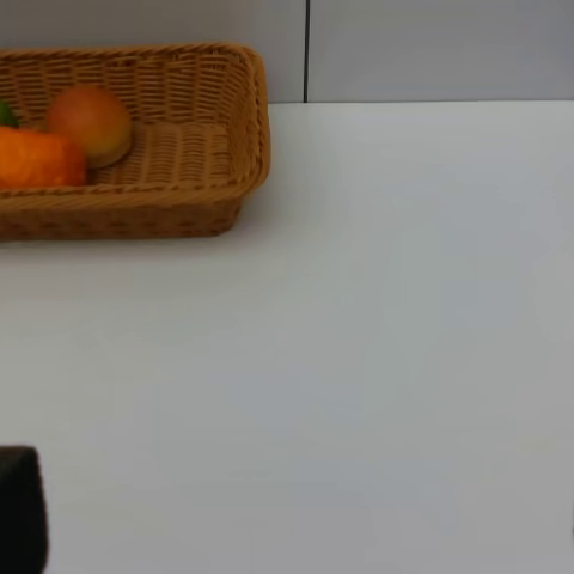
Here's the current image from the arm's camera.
Q: From where this photo was taken, how far away is the tan basket seen at <84, 214>, in cm?
A: 50.8 centimetres.
Q: Give the lateral move that would center the gripper on the tan basket seen at <84, 214>. In cm, please.
A: Left by 13.3 centimetres.
